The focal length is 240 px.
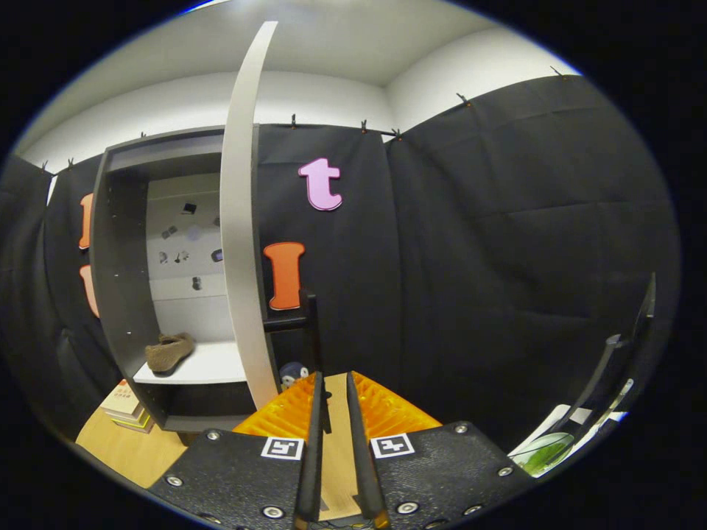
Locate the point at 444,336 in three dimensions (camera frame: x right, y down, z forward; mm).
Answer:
(402, 352, 958)

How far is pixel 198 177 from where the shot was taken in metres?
0.59

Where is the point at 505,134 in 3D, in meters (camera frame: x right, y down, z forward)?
(0.539, -0.521, 0.585)

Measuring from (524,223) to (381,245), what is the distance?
586 millimetres

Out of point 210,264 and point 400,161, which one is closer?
point 210,264

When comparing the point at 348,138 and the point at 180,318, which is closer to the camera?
the point at 180,318

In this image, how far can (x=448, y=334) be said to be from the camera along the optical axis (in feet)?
3.08

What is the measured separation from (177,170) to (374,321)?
3.148 feet

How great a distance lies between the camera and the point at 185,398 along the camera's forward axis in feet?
1.53

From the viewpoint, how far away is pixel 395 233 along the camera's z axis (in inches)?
40.67

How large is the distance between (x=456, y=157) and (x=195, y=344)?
3.891ft

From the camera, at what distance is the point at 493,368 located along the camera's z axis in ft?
2.35

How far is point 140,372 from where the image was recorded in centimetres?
32.4

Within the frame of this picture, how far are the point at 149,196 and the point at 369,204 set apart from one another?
0.84 metres

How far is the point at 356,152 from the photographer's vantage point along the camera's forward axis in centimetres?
100.1

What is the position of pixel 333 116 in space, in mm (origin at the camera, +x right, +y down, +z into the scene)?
(-98, -1039, 1203)

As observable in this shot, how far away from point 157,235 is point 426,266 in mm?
1030

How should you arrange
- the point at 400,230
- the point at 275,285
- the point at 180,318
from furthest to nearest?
the point at 400,230 → the point at 275,285 → the point at 180,318

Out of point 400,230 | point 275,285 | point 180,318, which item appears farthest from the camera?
point 400,230

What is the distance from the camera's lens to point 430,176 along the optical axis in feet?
3.14

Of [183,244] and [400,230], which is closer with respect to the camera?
[183,244]

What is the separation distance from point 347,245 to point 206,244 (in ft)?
1.76

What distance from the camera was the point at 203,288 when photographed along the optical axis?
0.60 meters
